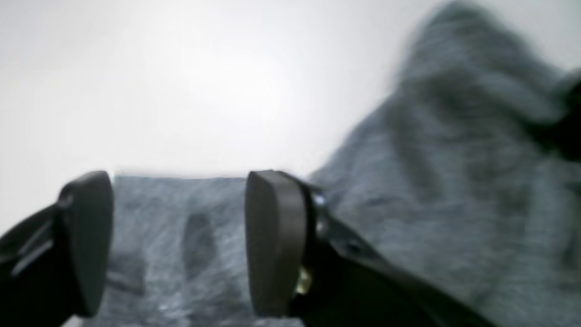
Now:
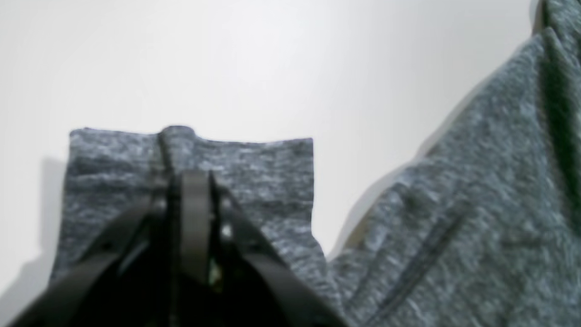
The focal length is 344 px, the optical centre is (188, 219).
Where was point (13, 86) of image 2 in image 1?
[101, 149]
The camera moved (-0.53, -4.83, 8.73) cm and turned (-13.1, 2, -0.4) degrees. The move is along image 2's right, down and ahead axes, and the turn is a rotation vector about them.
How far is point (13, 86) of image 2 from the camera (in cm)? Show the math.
Same point in image 1: (101, 149)
Lens distortion: small
With the camera's turn undone = (101, 149) rotated by (13.1, -2, 0.4) degrees = (81, 60)
Disparity in x = 81 - 13 = 68 px
Pixels from centre = 81 - 188 = -107 px
Depth = (focal length * move right - pixels from centre * move ahead) / disparity = (344 * (-0.53) - (-107) * 8.73) / 68 = (-182.32 - (-934.11)) / 68 = 751.79 / 68 = 11.1 cm
